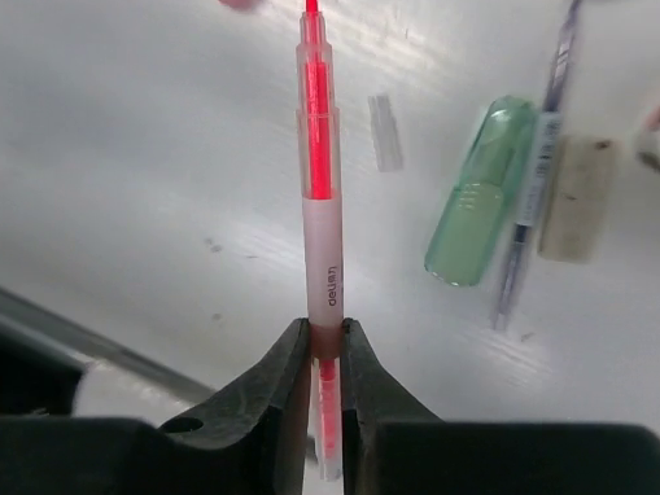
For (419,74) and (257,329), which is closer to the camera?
(419,74)

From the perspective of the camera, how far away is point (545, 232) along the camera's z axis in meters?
0.224

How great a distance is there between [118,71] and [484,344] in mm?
226

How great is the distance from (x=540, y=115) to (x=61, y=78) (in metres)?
0.232

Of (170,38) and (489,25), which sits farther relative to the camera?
(170,38)

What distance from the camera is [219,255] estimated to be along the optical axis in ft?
0.888

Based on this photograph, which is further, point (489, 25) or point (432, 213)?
point (432, 213)

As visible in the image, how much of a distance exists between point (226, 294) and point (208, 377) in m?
0.054

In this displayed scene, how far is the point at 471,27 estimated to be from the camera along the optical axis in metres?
0.217

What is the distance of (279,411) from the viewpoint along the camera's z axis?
8.3cm

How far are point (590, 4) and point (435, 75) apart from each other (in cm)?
6.7

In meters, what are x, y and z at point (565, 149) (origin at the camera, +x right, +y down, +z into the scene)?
(0.100, -0.041, 0.213)

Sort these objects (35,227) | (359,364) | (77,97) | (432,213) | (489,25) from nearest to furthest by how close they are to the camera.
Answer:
(359,364) → (489,25) → (432,213) → (77,97) → (35,227)

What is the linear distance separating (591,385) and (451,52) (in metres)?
0.173

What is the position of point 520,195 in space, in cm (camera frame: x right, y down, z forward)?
(8.5, -2.3, 22.4)

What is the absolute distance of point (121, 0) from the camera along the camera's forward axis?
246 millimetres

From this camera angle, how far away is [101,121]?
0.265 m

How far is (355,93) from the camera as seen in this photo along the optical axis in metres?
0.234

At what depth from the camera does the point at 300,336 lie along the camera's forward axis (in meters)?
0.128

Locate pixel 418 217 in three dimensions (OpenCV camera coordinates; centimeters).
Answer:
(4.2, -1.4, 24.3)

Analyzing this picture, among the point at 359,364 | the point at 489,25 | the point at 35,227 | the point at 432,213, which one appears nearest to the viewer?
the point at 359,364

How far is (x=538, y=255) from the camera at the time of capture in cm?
23.4

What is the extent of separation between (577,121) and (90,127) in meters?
0.236
